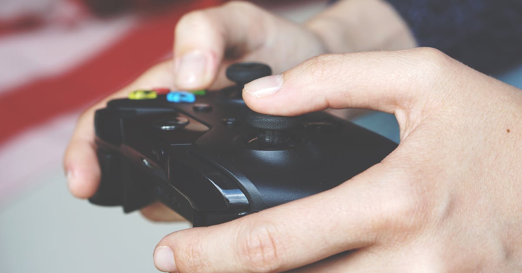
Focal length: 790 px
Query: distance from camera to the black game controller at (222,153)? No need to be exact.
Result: 262 millimetres
